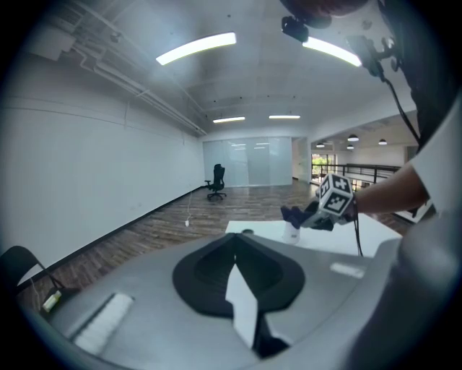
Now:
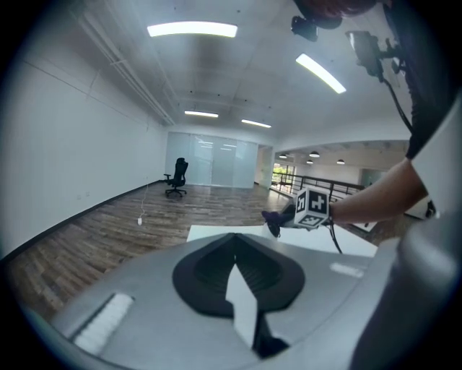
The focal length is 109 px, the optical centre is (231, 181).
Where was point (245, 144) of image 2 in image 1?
[278, 139]
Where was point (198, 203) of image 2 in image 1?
[238, 204]
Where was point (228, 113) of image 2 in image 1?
[254, 112]
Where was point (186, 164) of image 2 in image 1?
[223, 169]
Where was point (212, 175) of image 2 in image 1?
[249, 176]
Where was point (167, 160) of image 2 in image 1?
[206, 167]
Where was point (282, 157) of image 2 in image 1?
[320, 147]
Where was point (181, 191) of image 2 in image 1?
[221, 194]
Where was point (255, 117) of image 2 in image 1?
[282, 110]
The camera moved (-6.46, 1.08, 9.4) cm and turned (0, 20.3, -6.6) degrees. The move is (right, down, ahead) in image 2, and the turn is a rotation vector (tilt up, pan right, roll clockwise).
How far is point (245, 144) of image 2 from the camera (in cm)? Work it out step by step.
In image 1: (278, 139)
Lens distortion: small
Without the rotation = (278, 139) rotated by (0, -20.3, 6.6) degrees = (241, 146)
Shift in x = 241 - 245 = -4 px, too small to triangulate
Estimated depth ≈ 464.1 cm
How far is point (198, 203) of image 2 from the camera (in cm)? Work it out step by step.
In image 1: (238, 204)
Lens distortion: small
Without the rotation = (238, 204) rotated by (0, -20.3, 6.6) degrees = (196, 203)
Shift in x = 196 - 198 = -2 px, too small to triangulate
Estimated depth ≈ 255.3 cm
